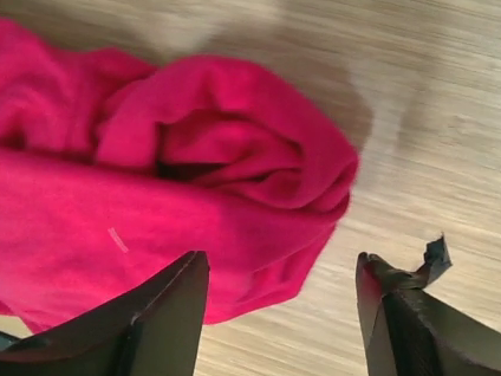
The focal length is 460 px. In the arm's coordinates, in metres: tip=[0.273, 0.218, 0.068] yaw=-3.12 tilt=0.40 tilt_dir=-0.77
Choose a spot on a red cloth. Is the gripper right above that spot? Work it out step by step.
Red cloth: pixel (67, 170)
Spot straight below the gripper: (298, 221)
Offset right in the image ≈ -0.084 m
Offset up in the image ≈ 0.014 m
Image right, in the arm's axes = (cos(yaw), sin(yaw)) = (cos(-3.12), sin(-3.12)) = (-1.000, -0.022)
Image up, in the arm's axes = (-sin(yaw), cos(yaw)) = (0.022, -1.000)
Move = offset right * image right + offset up * image up = -0.084 * (-1.000, -0.022) + 0.014 * (0.022, -1.000) = (0.084, -0.012) m
New position = tip + move = (0.273, 0.218) + (0.084, -0.012) = (0.357, 0.206) m
Length of the move = sqrt(0.084^2 + (-0.012)^2) = 0.085 m
Lined up (within 0.02 m)? 0.085 >= 0.02, so no
